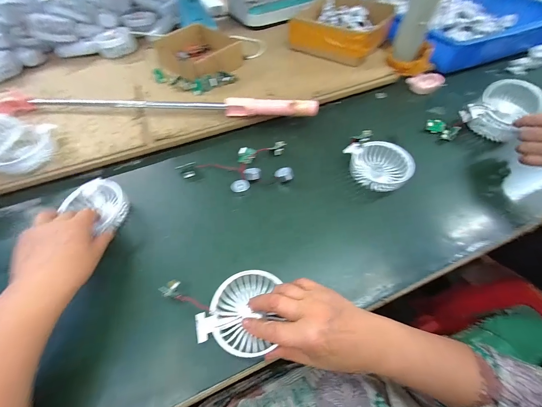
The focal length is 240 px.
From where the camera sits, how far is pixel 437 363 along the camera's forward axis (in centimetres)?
25.6

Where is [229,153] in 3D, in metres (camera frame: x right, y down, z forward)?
(-0.076, -0.091, 0.439)

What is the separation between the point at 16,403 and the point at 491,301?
972mm

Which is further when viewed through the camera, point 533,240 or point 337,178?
point 533,240

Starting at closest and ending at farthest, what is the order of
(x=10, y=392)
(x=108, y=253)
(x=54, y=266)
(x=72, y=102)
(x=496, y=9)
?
(x=10, y=392) < (x=54, y=266) < (x=108, y=253) < (x=72, y=102) < (x=496, y=9)

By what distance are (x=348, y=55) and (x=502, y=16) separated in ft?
1.46

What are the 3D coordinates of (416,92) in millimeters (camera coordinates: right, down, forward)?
(314, -238, 512)

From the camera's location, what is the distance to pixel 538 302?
556 millimetres

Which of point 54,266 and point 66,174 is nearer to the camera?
point 54,266

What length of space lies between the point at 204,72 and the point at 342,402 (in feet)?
1.97

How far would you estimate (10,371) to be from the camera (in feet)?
0.69

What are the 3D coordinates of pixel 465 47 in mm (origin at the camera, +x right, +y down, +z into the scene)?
(400, -321, 491)

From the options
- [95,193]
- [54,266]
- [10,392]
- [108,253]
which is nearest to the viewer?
[10,392]

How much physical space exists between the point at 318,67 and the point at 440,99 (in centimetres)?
26.6

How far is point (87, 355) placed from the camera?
287mm

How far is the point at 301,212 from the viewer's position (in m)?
0.39

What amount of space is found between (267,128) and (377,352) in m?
0.40

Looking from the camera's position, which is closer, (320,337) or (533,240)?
(320,337)

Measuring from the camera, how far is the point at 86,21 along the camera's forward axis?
0.60m

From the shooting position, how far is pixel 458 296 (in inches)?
30.21

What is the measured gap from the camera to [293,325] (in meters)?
0.24

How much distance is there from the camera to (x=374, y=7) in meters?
0.59

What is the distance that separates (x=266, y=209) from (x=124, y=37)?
0.58 metres
